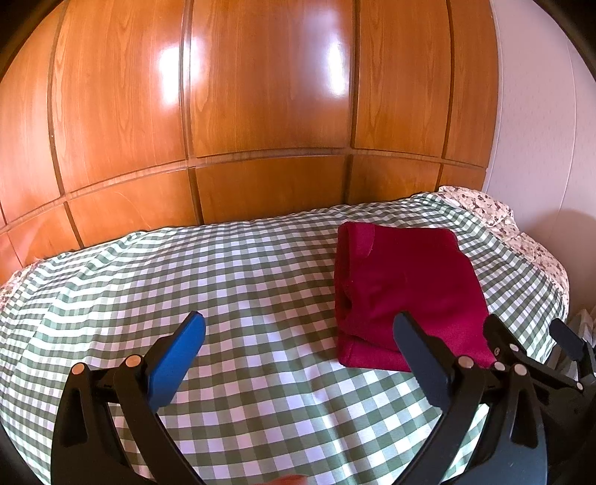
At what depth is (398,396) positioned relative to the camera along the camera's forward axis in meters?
0.181

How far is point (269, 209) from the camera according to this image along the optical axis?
1.835ft

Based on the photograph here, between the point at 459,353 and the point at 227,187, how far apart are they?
0.520m

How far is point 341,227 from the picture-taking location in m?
0.380

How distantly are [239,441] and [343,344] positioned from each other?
141 mm

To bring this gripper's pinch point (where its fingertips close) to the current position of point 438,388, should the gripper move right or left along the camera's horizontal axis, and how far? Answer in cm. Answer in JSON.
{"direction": "right", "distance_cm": 5.2}

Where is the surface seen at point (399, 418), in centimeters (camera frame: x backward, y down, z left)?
(-16.0, 16.5, -10.3)

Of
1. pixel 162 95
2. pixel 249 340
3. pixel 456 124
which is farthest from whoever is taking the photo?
pixel 456 124

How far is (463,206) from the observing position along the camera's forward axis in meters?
0.592

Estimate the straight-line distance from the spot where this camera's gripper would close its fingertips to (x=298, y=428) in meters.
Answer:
0.128

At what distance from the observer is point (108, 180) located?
1.260 feet

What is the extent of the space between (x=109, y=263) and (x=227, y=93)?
16.47 inches

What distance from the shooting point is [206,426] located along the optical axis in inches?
6.07

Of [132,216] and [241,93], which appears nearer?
[241,93]

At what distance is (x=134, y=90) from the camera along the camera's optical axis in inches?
11.76

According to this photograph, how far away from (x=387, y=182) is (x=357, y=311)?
21.01 inches

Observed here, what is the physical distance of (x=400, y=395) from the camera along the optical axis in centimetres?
18.1

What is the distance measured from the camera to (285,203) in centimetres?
56.2

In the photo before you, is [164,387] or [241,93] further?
[241,93]

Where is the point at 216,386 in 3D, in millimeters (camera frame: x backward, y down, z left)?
(-192, 138, 79)

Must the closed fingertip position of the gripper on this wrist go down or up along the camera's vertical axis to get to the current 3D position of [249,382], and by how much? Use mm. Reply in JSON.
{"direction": "down", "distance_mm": 97}

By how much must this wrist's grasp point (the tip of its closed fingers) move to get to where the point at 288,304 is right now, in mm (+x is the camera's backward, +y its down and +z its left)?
(-163, 36, 7)

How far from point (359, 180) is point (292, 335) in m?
0.475

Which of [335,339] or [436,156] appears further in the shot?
[436,156]

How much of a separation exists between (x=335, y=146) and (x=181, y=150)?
35.7 centimetres

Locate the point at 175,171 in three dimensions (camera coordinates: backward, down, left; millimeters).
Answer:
(-435, -173, 262)

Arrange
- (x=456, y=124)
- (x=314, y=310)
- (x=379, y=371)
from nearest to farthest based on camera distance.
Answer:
(x=379, y=371)
(x=314, y=310)
(x=456, y=124)
